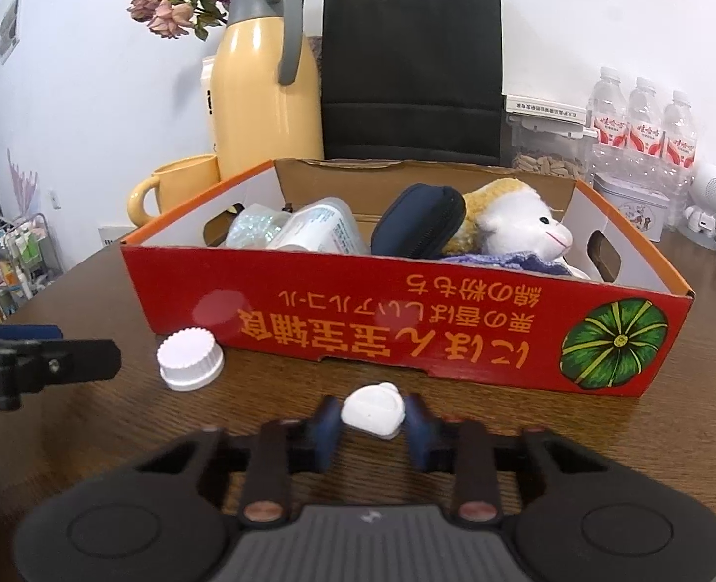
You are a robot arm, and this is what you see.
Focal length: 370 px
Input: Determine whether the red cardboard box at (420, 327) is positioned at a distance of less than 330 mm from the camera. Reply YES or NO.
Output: YES.
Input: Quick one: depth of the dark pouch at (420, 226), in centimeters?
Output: 19.0 cm.
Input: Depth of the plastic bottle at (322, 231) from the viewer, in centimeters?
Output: 19.7 cm.
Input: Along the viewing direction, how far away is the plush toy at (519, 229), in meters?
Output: 0.204 m.
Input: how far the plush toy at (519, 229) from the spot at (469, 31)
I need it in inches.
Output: 13.2 in.
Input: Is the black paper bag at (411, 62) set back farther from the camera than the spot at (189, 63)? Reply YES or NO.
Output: NO.
